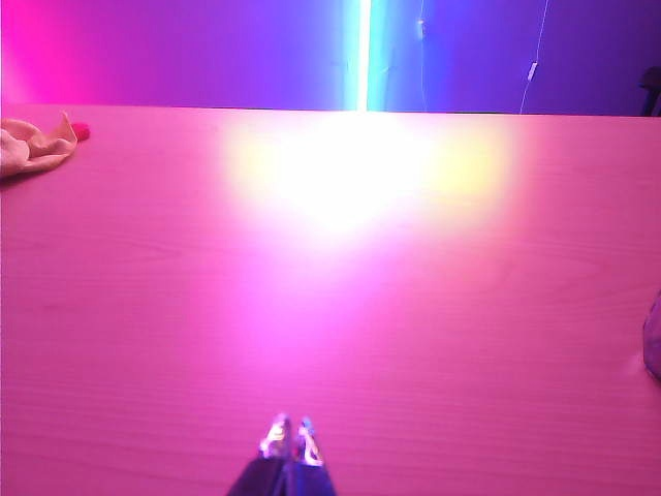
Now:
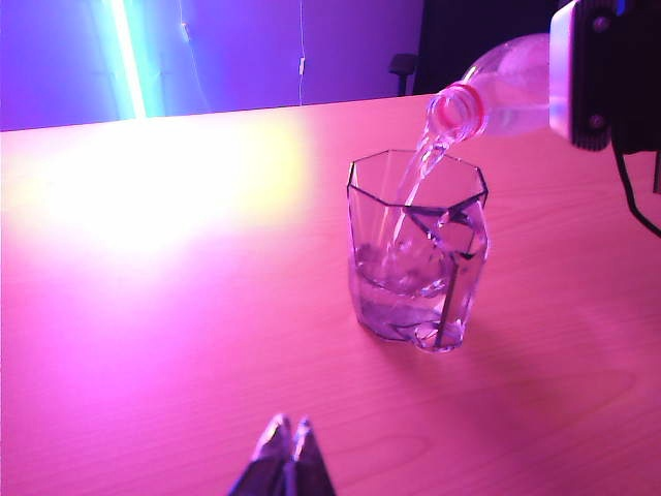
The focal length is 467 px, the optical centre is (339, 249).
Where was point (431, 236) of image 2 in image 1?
out of view
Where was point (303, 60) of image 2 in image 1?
[535, 65]
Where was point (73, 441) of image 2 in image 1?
[350, 408]
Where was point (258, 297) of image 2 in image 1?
[522, 314]
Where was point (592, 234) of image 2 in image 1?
out of view
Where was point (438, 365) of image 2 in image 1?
out of view
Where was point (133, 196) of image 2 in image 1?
[389, 185]
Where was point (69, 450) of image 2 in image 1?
[347, 415]
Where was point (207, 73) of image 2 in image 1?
[431, 72]
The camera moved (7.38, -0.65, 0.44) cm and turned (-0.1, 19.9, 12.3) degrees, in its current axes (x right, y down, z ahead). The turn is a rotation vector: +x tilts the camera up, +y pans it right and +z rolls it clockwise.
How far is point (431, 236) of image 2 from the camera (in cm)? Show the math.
Same point in image 1: out of view, so can't triangulate
Depth ≈ 22.7 cm
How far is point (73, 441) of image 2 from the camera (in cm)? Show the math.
Same point in image 1: (350, 408)
Lens distortion: small
With the camera's turn undone = (350, 408) rotated by (0.1, -19.9, -12.3) degrees = (220, 425)
Parallax in x = 220 - 73 = 147 px
Pixels from centre = 220 - 339 = -119 px
Depth = (focal length · move right - pixels from centre · move ahead) / parallax = (467 · 7.38 - (-119) · 0.44) / 147 = (3446.46 - (-52.36)) / 147 = 3498.82 / 147 = 23.8 cm
